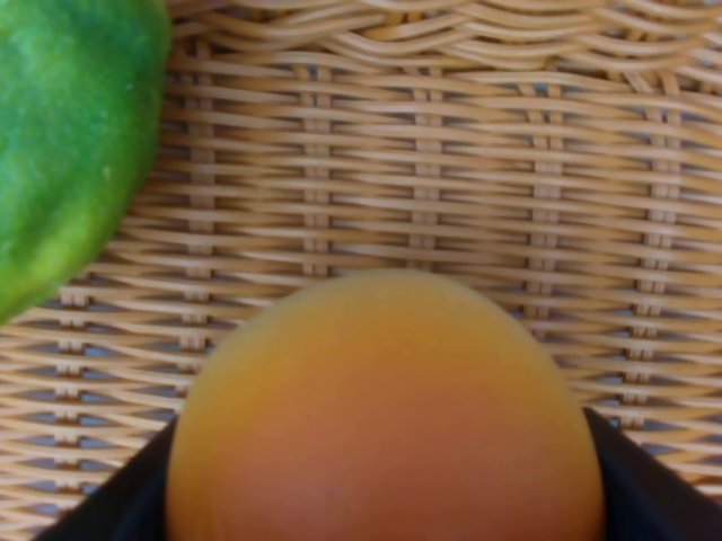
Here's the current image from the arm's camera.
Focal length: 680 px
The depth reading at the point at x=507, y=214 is 175 mm.
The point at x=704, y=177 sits 175 mm from the camera.
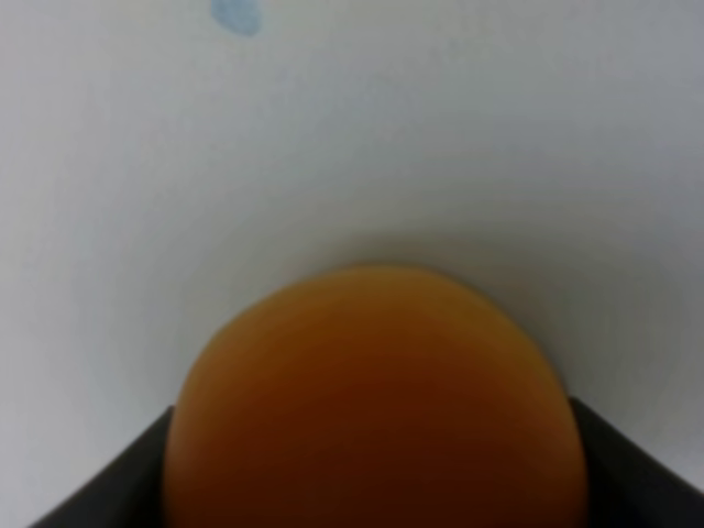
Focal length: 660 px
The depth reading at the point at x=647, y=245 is 124 mm.
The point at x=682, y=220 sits 122 mm from the camera.
